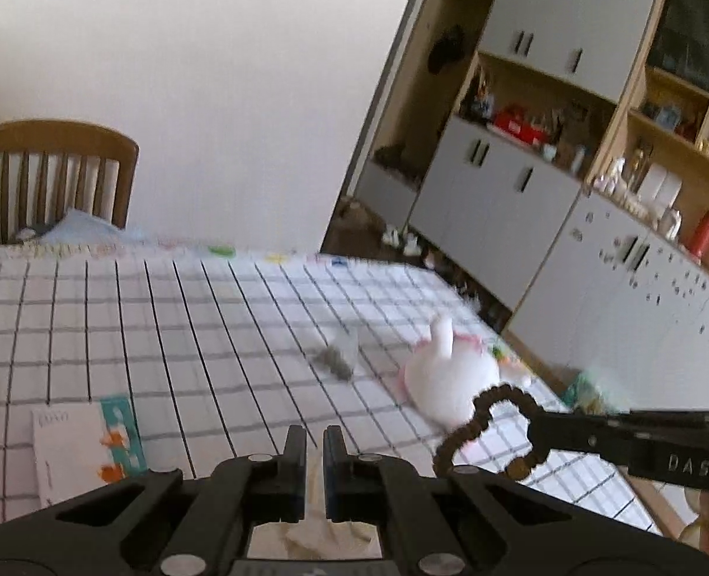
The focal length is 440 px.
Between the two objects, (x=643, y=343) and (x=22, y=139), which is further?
(x=643, y=343)

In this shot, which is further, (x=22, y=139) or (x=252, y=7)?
(x=252, y=7)

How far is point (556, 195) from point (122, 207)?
6.476 feet

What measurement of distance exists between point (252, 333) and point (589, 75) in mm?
2237

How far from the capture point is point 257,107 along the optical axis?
1182 millimetres

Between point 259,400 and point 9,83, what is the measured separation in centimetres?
103.2

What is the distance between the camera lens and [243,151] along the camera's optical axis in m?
1.24

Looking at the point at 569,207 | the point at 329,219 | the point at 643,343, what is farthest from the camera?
the point at 569,207

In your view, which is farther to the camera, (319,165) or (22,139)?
(319,165)

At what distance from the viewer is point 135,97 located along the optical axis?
3.188 feet

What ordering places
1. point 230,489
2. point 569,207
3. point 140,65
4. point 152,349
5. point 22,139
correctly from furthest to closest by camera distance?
1. point 569,207
2. point 140,65
3. point 22,139
4. point 152,349
5. point 230,489

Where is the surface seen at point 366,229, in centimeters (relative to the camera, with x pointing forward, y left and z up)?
(305.1, -8.4, 40.9)

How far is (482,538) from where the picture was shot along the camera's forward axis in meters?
0.07

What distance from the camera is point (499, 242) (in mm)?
2377

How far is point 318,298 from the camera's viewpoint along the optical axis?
591mm

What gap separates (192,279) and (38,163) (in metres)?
0.75

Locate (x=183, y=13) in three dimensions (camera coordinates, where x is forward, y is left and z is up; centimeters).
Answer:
(90.8, 41.2, 71.7)

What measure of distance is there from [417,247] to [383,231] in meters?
0.28

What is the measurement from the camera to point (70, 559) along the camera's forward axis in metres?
0.05

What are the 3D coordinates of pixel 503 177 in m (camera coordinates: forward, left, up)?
(2.331, -0.842, 0.626)

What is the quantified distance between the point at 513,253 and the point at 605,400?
920mm

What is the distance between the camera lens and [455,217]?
262.5 centimetres

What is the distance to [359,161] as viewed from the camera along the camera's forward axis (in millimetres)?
3235
